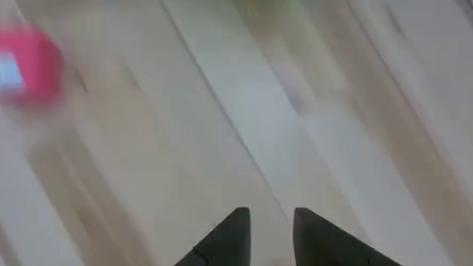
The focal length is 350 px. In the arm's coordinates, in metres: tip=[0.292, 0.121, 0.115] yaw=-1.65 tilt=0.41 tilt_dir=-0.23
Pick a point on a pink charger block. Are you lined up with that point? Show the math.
Pink charger block: at (22, 53)
Spot straight below the gripper: (242, 196)
Offset right in the picture: about -0.135 m
Offset up in the picture: about 0.088 m
Picture right, in the arm's axes = (cos(yaw), sin(yaw)) = (cos(-1.65), sin(-1.65)) = (-0.079, -0.997)
Picture up, in the arm's axes = (-sin(yaw), cos(yaw)) = (0.997, -0.079)
Move = offset right * picture right + offset up * picture up = -0.135 * (-0.079, -0.997) + 0.088 * (0.997, -0.079) = (0.098, 0.128) m
Goal = tip + move = (0.292, 0.121) + (0.098, 0.128) = (0.390, 0.249) m
Distance to move = sqrt(0.098^2 + 0.128^2) = 0.161 m
Lined up (within 0.02 m)? 0.161 >= 0.02, so no
